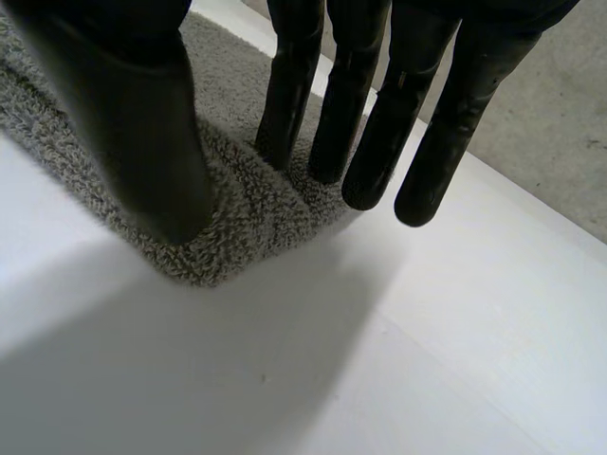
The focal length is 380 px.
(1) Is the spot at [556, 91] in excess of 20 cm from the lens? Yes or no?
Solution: Yes
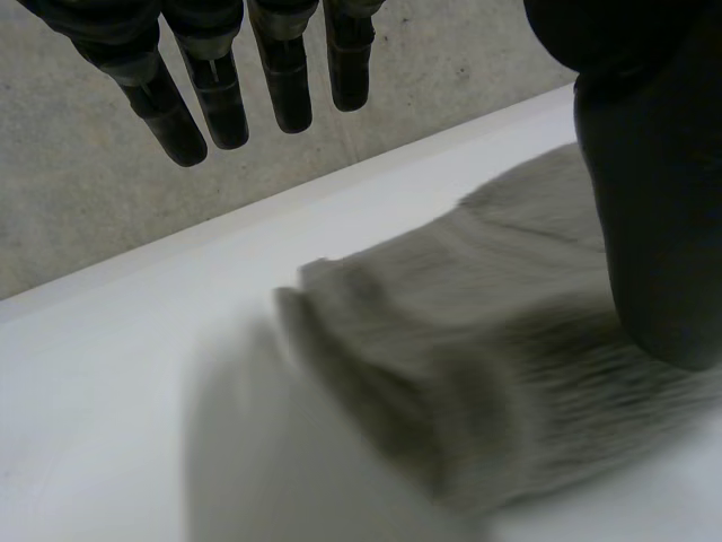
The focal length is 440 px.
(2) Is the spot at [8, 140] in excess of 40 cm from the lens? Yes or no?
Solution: Yes
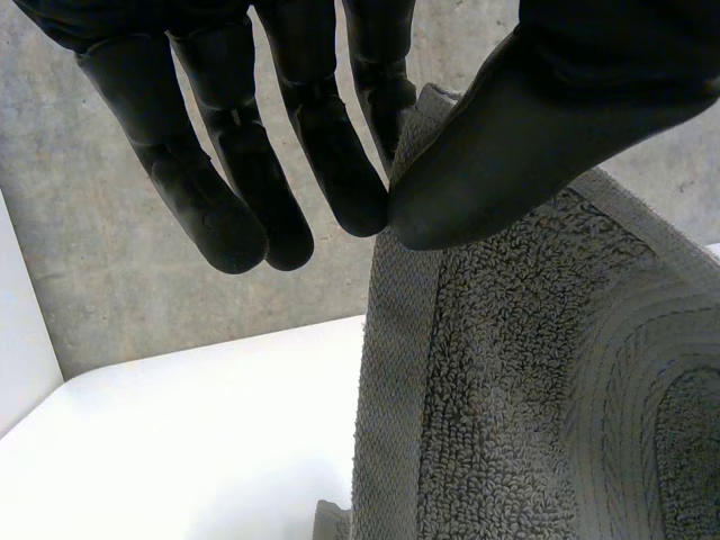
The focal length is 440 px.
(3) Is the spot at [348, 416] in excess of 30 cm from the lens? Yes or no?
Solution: Yes
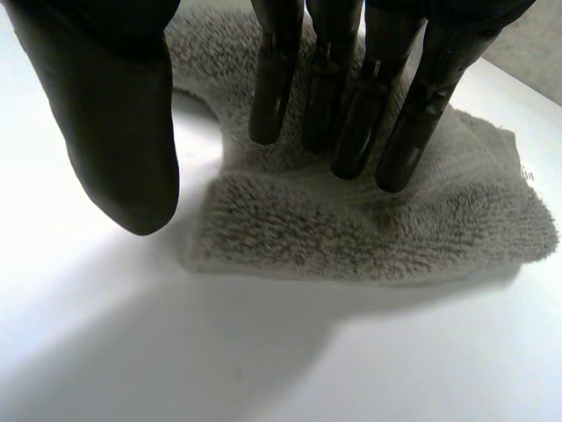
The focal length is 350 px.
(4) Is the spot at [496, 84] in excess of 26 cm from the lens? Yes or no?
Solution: Yes
